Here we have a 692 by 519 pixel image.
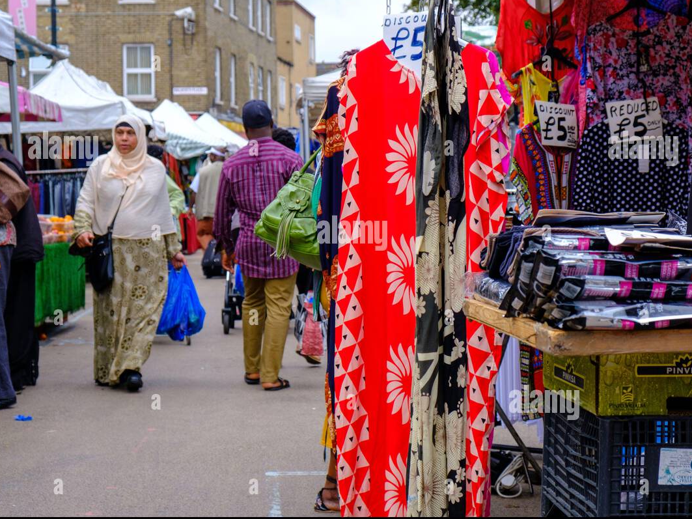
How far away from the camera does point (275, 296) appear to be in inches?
305

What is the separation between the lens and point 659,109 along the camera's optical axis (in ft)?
14.2

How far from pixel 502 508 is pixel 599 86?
83.3 inches

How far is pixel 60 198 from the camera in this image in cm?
1500

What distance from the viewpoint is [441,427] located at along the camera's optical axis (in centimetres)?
321

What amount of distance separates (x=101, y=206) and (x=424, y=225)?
5249 mm

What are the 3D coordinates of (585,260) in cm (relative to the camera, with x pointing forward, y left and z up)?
(252, -65, 0)

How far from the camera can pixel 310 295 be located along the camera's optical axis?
9.18 metres

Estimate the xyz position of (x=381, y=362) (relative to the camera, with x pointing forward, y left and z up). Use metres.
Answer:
(3.93, -0.15, -0.43)

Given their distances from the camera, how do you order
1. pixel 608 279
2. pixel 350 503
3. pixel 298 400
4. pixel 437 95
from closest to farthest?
pixel 608 279, pixel 437 95, pixel 350 503, pixel 298 400

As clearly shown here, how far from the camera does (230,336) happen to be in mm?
11068

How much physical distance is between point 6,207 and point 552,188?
441cm

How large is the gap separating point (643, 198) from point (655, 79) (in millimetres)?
556

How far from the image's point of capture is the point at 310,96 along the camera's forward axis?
13.4 m

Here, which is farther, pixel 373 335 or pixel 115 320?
pixel 115 320

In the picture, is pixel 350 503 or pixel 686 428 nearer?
pixel 686 428

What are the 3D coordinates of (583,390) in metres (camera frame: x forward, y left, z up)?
(2.82, -0.72, -0.40)

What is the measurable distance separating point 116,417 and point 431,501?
4143 mm

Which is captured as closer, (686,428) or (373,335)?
(686,428)

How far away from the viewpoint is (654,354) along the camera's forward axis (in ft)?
8.90

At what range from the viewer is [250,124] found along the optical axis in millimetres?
7866

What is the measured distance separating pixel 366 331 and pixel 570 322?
5.25 feet

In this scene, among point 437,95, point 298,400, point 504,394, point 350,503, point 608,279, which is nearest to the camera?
point 608,279
